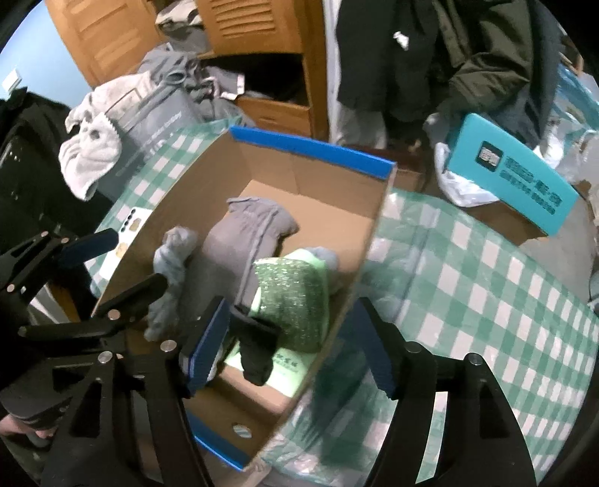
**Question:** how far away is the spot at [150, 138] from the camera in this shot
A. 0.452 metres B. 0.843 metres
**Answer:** A

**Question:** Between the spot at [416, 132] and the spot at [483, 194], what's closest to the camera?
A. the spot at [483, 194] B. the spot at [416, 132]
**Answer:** A

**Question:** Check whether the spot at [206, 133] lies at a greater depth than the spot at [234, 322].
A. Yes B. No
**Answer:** A

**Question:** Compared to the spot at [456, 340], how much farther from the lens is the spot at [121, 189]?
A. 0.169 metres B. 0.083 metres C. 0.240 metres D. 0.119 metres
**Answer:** C

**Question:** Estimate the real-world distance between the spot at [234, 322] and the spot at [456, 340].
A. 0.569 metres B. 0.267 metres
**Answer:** B

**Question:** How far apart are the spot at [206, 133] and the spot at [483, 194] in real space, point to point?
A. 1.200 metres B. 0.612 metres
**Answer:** B

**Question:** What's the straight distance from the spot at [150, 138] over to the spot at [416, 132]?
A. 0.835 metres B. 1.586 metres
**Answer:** A

